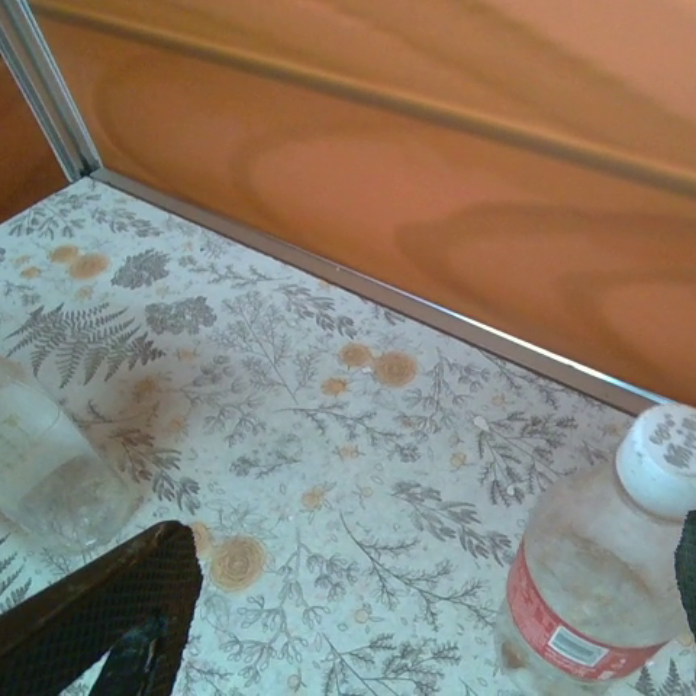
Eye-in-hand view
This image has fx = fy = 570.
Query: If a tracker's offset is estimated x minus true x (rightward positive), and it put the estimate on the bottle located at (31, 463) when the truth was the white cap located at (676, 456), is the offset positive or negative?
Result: negative
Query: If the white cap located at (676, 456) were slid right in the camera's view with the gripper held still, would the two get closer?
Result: no
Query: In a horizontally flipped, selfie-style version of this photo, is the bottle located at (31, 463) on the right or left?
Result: right
